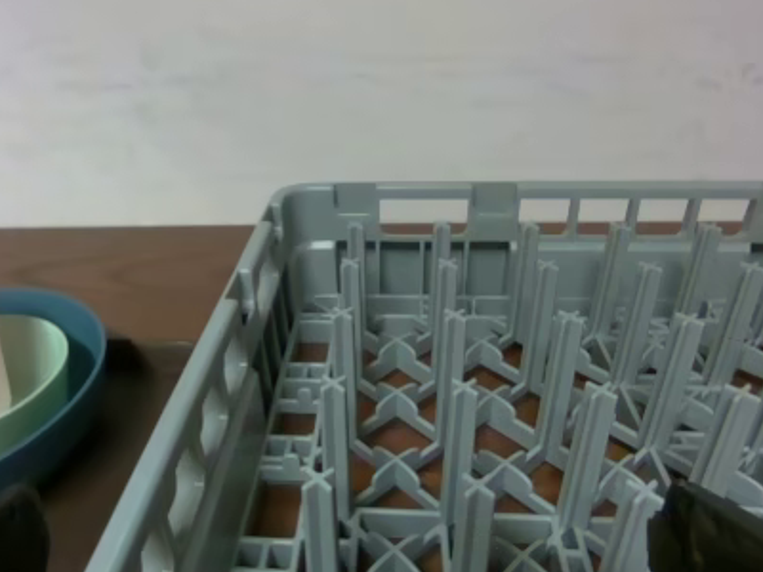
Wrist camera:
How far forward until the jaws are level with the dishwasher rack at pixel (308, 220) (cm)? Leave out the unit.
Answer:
34.6
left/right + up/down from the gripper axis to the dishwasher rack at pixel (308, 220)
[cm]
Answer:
2.4 left and 5.0 down
